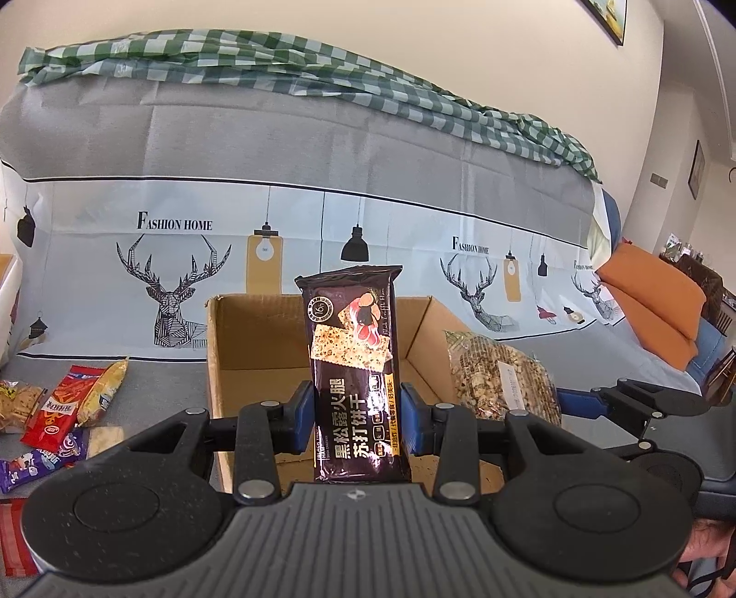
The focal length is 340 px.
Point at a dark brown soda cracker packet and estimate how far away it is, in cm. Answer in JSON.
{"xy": [352, 368], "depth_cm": 14.8}
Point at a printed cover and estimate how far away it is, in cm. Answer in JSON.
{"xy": [184, 258], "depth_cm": 49.9}
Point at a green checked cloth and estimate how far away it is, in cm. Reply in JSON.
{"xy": [322, 60], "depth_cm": 52.1}
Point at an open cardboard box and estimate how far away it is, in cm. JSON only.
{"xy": [239, 350], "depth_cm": 37.1}
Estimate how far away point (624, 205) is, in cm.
144.6
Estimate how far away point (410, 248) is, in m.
0.687
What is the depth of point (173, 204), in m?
0.476
